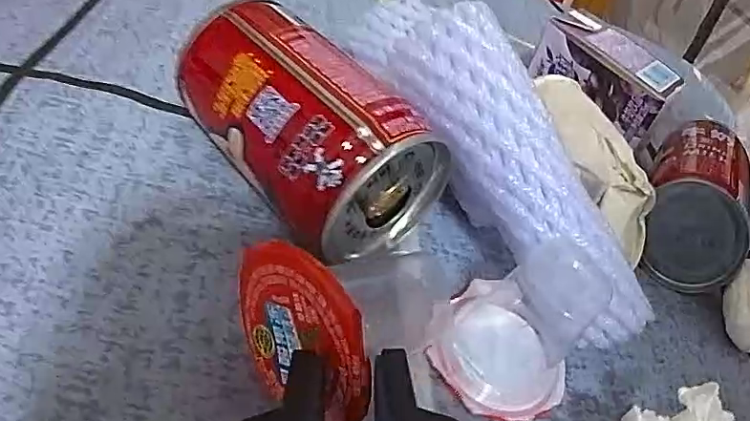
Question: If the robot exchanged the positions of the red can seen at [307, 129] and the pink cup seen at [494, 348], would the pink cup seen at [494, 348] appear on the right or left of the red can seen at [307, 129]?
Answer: Left

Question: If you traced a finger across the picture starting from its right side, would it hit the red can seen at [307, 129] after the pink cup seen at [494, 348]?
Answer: Yes

